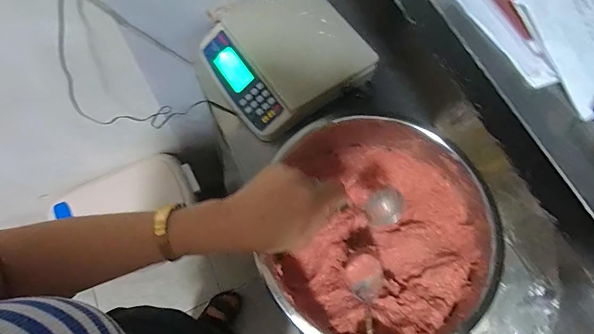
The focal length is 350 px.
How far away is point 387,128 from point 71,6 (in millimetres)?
471

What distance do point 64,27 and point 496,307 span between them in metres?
0.711

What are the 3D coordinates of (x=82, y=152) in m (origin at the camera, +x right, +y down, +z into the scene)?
(-0.505, -0.034, 0.832)

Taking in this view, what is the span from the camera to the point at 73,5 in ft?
1.627

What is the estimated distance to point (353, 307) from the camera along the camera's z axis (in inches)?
15.75

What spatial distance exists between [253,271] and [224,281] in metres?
0.107

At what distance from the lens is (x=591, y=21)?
285mm

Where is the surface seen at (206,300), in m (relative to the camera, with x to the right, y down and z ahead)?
(-0.313, 0.459, 1.219)

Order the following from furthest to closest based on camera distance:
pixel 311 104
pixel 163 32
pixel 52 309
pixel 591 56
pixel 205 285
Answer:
1. pixel 205 285
2. pixel 163 32
3. pixel 311 104
4. pixel 591 56
5. pixel 52 309

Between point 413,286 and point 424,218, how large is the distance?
0.313 ft

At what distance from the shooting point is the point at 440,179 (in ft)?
1.605

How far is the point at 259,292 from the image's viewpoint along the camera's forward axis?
1.221 meters

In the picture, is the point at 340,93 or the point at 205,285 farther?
the point at 205,285

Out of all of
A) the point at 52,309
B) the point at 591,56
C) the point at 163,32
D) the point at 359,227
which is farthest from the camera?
the point at 163,32

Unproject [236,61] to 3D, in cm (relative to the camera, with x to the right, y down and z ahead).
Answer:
(-9.7, -16.9, 56.9)

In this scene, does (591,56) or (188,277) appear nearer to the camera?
(591,56)

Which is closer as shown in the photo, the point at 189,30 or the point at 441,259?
the point at 441,259

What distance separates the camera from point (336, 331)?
15.09 inches

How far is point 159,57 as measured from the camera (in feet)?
2.198

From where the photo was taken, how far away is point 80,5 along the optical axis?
1.641ft

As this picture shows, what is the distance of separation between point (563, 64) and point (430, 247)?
0.258m

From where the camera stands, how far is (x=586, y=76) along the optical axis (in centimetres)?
27.3

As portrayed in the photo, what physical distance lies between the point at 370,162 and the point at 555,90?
261mm
